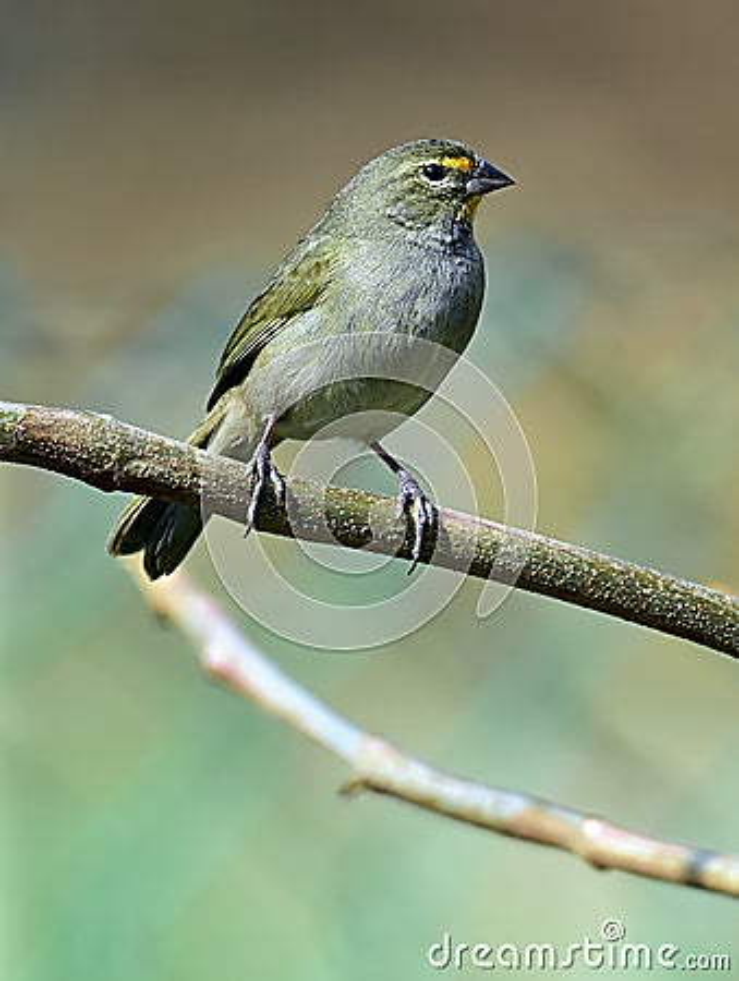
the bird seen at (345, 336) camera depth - 445 mm.
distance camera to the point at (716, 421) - 596 mm.
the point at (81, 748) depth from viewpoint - 551 mm.
